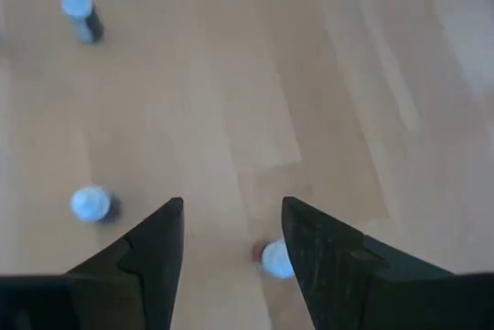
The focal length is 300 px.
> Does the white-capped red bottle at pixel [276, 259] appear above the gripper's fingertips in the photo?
No.
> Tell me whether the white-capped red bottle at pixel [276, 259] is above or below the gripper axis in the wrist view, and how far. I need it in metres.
The white-capped red bottle at pixel [276, 259] is 0.043 meters down.
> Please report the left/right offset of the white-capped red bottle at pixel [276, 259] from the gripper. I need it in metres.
Roughly 0.027 meters right for the white-capped red bottle at pixel [276, 259].
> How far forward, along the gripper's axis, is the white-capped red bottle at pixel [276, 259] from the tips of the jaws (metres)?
Around 0.029 meters to go.
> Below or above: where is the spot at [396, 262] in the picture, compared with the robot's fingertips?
In the picture, the spot at [396, 262] is below the robot's fingertips.
